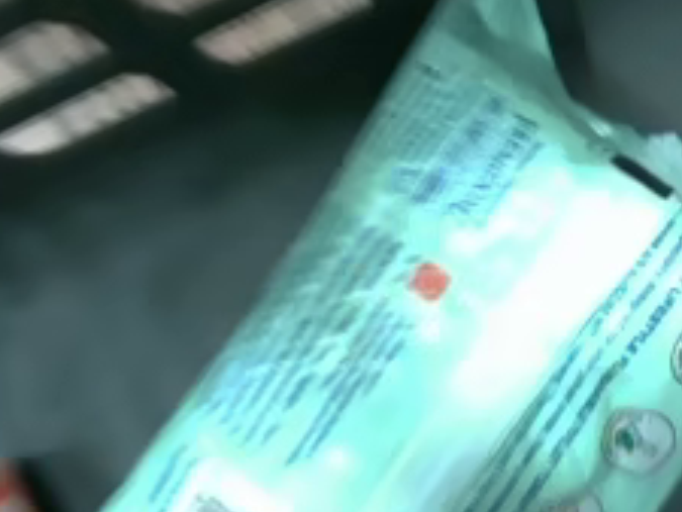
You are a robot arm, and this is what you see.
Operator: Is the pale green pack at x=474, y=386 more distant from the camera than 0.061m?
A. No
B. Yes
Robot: B.
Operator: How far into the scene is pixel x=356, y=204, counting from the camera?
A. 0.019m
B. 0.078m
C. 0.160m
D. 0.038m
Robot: C.
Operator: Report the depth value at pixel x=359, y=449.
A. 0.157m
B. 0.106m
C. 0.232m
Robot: A.
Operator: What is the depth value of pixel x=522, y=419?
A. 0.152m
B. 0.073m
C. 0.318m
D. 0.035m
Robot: A.
